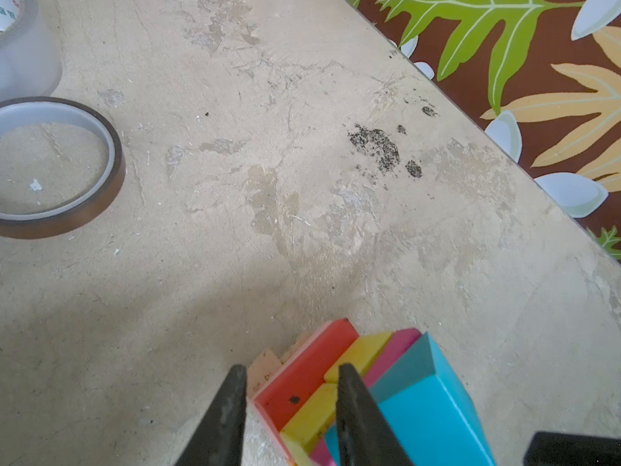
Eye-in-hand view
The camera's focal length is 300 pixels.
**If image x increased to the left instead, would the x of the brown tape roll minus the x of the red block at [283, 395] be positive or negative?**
Positive.

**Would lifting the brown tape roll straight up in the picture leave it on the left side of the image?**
Yes.

